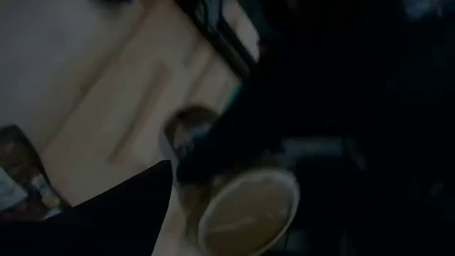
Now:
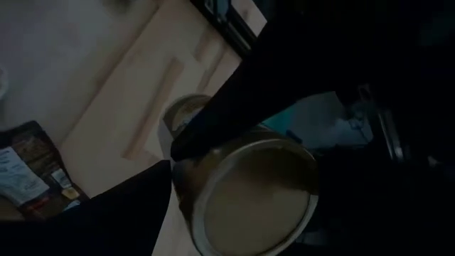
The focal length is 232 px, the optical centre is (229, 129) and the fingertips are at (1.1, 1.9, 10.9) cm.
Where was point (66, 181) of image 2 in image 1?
[46, 188]
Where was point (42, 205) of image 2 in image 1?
[19, 213]
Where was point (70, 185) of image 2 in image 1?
[50, 193]
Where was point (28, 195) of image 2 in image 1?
[4, 203]
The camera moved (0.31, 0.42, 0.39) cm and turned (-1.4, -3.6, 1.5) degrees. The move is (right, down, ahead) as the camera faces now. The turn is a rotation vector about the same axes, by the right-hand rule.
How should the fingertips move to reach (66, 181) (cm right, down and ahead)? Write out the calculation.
Same point in image 1: (46, 188)
Lens distortion: small
With the camera's turn undone = (46, 188) rotated by (1.4, 3.6, -1.5) degrees = (71, 184)
Shift in x = 71 - 66 = 5 px, too small to triangulate
Depth by eye: about 27.2 cm
Right of the camera: about -19.4 cm
Down from the camera: about 6.2 cm
From the fingertips = (right, down, depth) - fingertips = (-19.4, 6.2, 27.2) - (1.1, 1.9, 10.9) = (-20.5, 4.3, 16.3) cm
Is that point where the fingertips would close? no
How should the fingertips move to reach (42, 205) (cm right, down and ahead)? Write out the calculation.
Same point in image 1: (19, 213)
Lens distortion: small
With the camera's turn undone = (19, 213) rotated by (1.4, 3.6, -1.5) degrees = (48, 207)
Shift in x = 48 - 42 = 6 px, too small to triangulate
Depth by eye: about 24.3 cm
Right of the camera: about -19.9 cm
Down from the camera: about 8.1 cm
From the fingertips = (right, down, depth) - fingertips = (-19.9, 8.1, 24.3) - (1.1, 1.9, 10.9) = (-21.0, 6.2, 13.4) cm
Is that point where the fingertips would close? no
